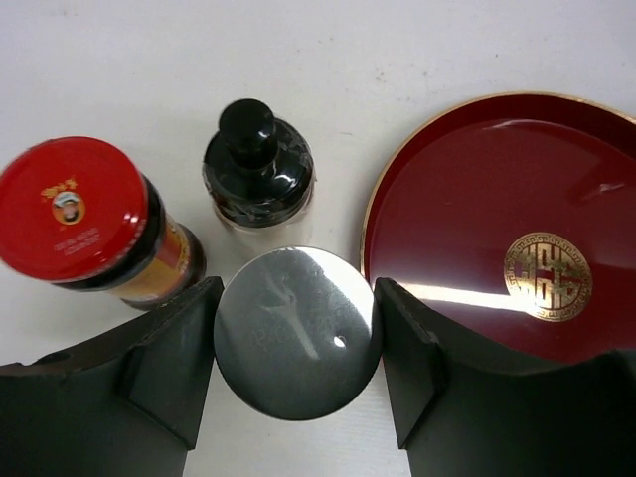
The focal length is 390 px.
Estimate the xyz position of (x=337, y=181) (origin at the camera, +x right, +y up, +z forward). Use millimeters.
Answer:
(22, 51, 317)

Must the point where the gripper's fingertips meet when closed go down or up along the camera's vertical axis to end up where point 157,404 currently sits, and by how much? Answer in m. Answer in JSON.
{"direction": "down", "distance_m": 0.022}

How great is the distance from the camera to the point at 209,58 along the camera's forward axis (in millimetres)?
345

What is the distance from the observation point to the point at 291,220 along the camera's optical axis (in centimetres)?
21.7

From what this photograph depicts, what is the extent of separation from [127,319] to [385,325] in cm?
21.9

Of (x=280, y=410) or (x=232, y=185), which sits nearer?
(x=280, y=410)

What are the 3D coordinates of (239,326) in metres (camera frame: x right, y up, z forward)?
(-0.022, -0.025, 0.118)

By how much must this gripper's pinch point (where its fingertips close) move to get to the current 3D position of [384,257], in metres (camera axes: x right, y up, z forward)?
(0.061, 0.006, 0.147)

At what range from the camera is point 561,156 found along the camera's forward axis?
329 mm

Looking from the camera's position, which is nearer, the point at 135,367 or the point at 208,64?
the point at 135,367

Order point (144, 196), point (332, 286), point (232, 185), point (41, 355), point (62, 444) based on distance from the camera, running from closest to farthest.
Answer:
point (62, 444) → point (332, 286) → point (144, 196) → point (232, 185) → point (41, 355)

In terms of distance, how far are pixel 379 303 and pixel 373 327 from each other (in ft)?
0.047

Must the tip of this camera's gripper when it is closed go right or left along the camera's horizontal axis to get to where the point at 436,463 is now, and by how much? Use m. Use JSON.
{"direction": "right", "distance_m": 0.031}

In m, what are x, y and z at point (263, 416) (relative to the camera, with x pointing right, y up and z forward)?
(-0.032, -0.119, 0.266)

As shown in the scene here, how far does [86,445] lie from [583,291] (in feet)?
1.114

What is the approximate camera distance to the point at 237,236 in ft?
0.791

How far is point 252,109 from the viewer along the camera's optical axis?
0.167 metres

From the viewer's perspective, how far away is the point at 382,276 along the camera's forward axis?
0.959ft

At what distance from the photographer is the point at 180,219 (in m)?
0.302

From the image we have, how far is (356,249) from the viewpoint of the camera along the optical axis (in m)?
0.301

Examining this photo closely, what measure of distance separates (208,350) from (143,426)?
1.88 inches

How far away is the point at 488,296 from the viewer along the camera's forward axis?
0.291 metres

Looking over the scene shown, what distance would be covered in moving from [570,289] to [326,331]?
0.872 ft

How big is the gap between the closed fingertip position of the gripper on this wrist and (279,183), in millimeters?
64

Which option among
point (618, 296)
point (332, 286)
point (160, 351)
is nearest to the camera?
point (160, 351)

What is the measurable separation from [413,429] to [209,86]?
1.062ft

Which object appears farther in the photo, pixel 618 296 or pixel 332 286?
pixel 618 296
